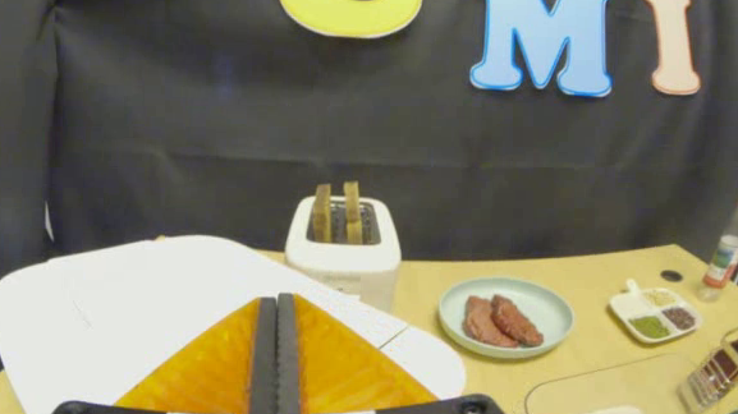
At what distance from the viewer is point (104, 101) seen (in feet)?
2.494

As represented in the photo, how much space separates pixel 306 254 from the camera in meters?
0.463

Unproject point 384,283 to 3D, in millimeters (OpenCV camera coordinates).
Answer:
(21, 102, 477)

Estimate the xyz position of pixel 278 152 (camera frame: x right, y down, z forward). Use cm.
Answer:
(-19.0, -12.8, 83.5)

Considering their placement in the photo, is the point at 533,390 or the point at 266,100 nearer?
the point at 533,390

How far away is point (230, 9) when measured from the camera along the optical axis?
0.722m

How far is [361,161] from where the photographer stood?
859 mm

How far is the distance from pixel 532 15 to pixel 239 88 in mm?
680

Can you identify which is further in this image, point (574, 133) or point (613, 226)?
point (613, 226)

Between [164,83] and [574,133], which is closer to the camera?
[164,83]

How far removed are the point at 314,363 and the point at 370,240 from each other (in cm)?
42.3

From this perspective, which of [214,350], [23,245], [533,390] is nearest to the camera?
[214,350]

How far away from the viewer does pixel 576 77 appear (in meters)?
0.835

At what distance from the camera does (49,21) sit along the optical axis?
0.651 metres

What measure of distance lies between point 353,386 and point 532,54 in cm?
90.2

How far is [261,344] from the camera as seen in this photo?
4.66 inches

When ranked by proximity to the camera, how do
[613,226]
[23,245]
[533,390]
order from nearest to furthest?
[533,390] → [23,245] → [613,226]

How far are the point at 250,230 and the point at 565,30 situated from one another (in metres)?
0.898

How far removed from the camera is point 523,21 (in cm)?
77.4

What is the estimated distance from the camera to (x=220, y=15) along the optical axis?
2.377 feet

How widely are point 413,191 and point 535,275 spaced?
1.122 ft

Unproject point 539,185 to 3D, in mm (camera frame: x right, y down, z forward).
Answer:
(408, -36, 919)

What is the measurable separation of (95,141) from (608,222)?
1.325m
